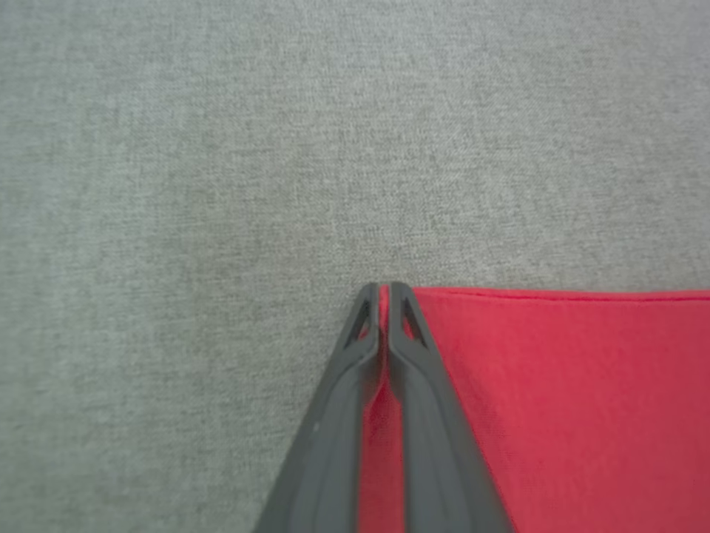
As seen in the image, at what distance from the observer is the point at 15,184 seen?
0.101 meters

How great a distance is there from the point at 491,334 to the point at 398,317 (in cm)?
2.8

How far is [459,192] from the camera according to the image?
99 millimetres

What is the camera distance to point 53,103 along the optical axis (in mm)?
105

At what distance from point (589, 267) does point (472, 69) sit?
7.0 cm

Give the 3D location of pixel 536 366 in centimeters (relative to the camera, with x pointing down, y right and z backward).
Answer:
(2.6, 4.7, -9.1)

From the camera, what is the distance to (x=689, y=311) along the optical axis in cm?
9.4

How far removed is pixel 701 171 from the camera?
102 mm

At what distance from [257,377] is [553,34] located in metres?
0.141

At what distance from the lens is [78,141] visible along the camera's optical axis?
0.103 m

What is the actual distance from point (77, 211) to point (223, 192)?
0.129 ft

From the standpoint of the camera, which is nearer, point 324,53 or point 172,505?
point 172,505

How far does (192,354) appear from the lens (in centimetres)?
9.2

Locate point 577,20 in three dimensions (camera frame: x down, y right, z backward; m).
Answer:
(-0.086, 0.077, -0.114)

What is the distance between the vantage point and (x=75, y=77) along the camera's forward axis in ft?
0.352

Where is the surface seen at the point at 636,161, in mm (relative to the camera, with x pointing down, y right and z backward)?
(-32, 86, -102)

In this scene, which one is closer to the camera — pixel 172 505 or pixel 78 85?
pixel 172 505

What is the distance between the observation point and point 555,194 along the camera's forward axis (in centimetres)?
9.9

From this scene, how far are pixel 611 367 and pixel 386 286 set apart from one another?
0.210 ft

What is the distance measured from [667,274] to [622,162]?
36 millimetres
